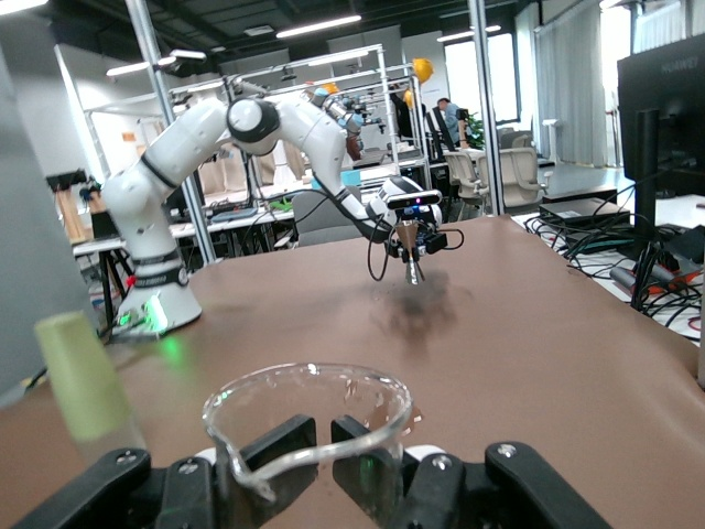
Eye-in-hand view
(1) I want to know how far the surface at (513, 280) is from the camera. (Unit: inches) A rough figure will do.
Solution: 39 in
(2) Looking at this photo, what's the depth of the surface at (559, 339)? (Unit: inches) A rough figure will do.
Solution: 28 in
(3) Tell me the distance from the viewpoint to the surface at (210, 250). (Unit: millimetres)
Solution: 1751 mm
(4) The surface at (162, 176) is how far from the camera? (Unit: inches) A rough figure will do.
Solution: 39 in
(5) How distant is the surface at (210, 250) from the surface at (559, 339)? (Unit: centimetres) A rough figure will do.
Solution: 141 cm
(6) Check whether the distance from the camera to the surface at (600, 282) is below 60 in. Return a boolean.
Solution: true
